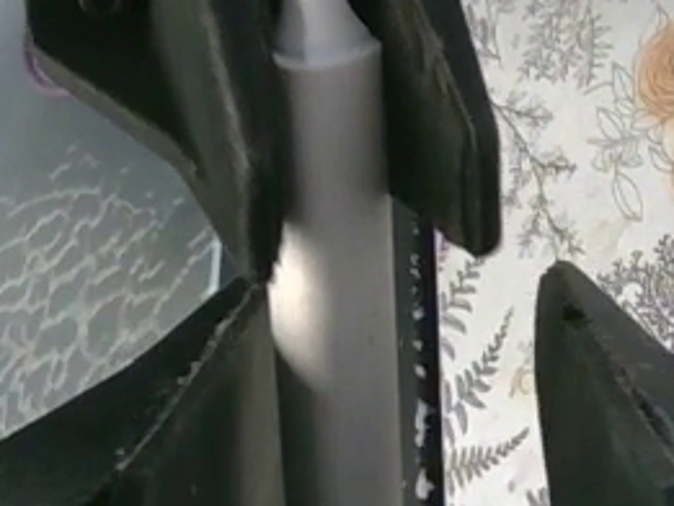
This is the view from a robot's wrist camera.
Q: If I'm looking through this camera, how far away is pixel (285, 187)? [cm] Reply in plain English.
A: Pixel (285, 187) has a depth from the camera of 10.4 cm.
Q: Which is the more distant of pixel (179, 40) and pixel (466, 63)? Reply in plain English.
A: For pixel (179, 40) versus pixel (466, 63), the deeper object is pixel (179, 40).
Q: what is distance between pixel (342, 375) and pixel (468, 148)
[cm] Reply in plain English.
A: The Euclidean distance from pixel (342, 375) to pixel (468, 148) measures 3.0 cm.
